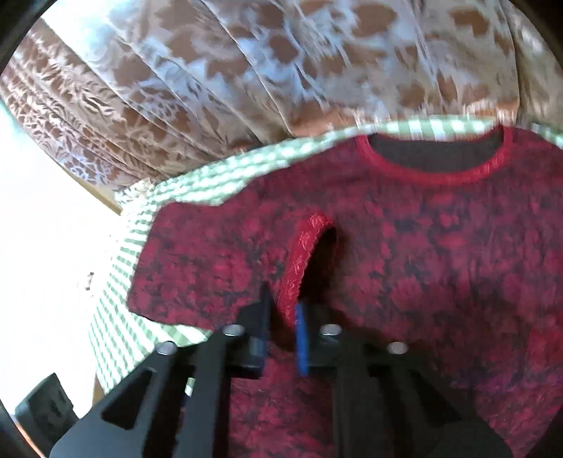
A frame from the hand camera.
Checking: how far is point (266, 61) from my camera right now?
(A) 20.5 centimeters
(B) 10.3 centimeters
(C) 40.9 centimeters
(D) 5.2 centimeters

(A) 20.5 centimeters

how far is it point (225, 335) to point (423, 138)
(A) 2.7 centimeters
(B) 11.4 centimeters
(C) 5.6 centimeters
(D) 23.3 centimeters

(D) 23.3 centimeters

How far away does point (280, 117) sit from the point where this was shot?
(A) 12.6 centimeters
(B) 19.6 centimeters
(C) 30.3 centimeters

(C) 30.3 centimeters

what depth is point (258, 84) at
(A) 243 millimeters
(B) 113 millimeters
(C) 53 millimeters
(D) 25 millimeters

(A) 243 millimeters

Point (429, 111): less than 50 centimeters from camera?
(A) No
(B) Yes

(B) Yes

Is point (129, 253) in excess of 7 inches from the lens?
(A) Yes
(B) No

(A) Yes

